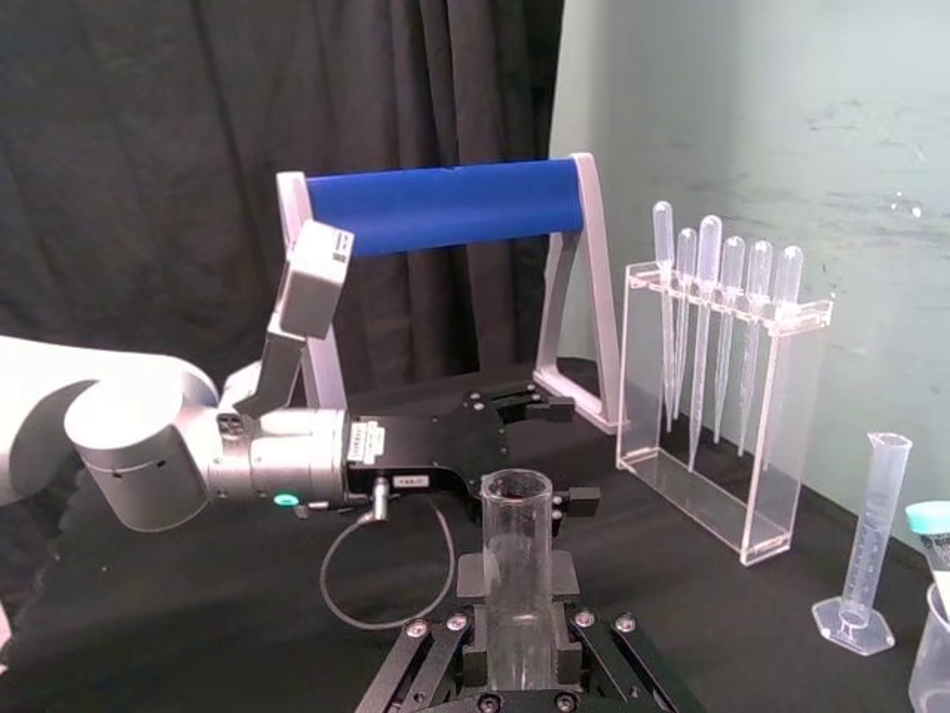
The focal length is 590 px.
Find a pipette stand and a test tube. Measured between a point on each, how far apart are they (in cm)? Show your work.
Pipette stand: pixel (757, 523), depth ≈ 41.1 cm
Test tube: pixel (529, 590), depth ≈ 14.6 cm
Gap across the image ≈ 19.2 cm
Depth gap = 41.1 - 14.6 = 26.5 cm
Straight-line distance = sqrt(gap across the image^2 + depth gap^2) = sqrt(19.2^2 + 26.5^2) = 32.7 cm
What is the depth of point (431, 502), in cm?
51.8
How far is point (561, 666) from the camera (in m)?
0.145
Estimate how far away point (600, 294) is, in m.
0.590
